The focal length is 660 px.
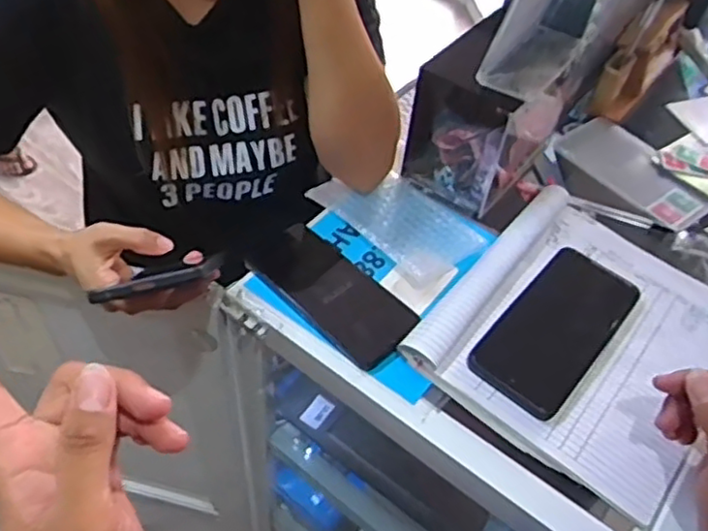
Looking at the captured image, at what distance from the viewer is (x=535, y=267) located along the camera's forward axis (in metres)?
0.622

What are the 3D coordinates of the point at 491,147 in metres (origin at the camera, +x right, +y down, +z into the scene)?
(0.127, -0.110, 0.619)

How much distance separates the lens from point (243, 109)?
685mm

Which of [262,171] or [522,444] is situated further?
[262,171]

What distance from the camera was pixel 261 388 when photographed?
0.681 meters

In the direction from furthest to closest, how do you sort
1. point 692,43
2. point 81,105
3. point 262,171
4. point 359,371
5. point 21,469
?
point 692,43 → point 262,171 → point 81,105 → point 359,371 → point 21,469

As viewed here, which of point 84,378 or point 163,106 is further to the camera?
point 163,106

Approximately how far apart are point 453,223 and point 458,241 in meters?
0.024

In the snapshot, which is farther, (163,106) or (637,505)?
(163,106)

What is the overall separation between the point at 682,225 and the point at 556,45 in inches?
8.62

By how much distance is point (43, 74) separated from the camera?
60.9cm

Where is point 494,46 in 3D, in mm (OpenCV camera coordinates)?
(121, -190, 574)

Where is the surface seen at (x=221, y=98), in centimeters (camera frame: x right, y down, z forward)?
(-13.9, -17.5, 67.7)

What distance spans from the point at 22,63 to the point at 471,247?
1.500ft

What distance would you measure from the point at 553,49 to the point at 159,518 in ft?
3.726

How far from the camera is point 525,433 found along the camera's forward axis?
0.517m

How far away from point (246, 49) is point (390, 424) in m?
0.390

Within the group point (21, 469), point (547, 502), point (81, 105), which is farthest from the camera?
point (81, 105)

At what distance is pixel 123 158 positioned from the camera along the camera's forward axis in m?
0.650

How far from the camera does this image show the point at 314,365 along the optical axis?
55.8cm

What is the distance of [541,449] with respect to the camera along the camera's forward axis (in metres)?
0.510

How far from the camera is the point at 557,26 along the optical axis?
0.651m

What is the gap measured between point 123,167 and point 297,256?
0.965 ft
